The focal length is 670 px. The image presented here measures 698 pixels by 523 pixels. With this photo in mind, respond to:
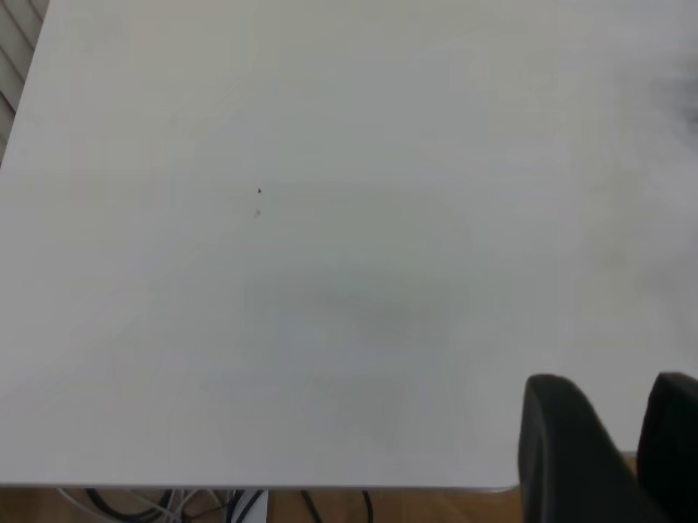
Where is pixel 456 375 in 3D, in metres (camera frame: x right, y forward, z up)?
(0.072, 0.484, -0.077)

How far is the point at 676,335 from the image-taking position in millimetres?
500

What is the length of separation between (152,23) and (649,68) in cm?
46.7

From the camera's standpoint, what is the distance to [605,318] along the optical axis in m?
0.506

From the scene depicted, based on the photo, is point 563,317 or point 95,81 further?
point 95,81

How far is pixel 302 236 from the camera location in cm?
53.7

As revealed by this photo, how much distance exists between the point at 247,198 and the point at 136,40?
21.0 centimetres

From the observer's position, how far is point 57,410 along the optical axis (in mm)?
471

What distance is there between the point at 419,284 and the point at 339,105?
191 mm

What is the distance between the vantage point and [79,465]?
454mm

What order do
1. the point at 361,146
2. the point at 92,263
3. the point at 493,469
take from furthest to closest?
the point at 361,146
the point at 92,263
the point at 493,469

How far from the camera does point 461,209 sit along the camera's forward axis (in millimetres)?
549

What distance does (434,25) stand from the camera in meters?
0.644

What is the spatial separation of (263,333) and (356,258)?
0.094 m

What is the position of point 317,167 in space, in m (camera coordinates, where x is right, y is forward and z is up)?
(-0.033, 0.568, 0.087)

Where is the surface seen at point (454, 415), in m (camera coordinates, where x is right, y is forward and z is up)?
(0.069, 0.470, -0.103)

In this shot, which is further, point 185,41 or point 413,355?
point 185,41

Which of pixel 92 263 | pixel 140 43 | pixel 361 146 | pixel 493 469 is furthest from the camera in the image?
pixel 140 43

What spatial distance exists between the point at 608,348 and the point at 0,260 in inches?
18.39

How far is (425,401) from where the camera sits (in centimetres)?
47.5

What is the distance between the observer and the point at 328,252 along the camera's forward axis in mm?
530

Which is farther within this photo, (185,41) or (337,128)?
(185,41)

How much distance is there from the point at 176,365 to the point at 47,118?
267 mm
